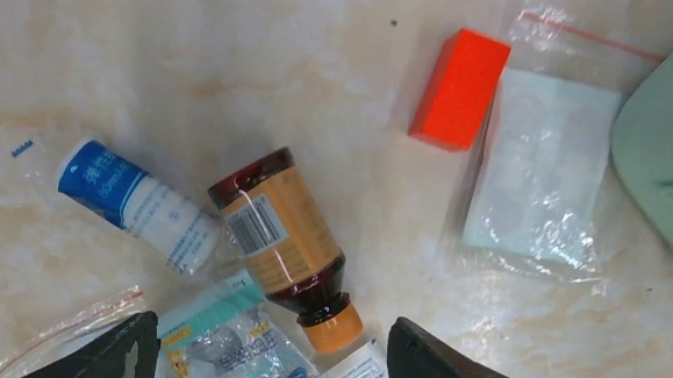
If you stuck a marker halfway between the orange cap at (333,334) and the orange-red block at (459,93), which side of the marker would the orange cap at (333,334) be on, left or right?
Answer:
Left
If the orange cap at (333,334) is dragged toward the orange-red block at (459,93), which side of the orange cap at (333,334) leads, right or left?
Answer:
Right
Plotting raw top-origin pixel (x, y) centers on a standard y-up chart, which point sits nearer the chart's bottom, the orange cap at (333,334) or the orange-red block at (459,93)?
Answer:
The orange-red block
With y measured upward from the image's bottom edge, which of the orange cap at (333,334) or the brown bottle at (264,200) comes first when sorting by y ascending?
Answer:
The orange cap
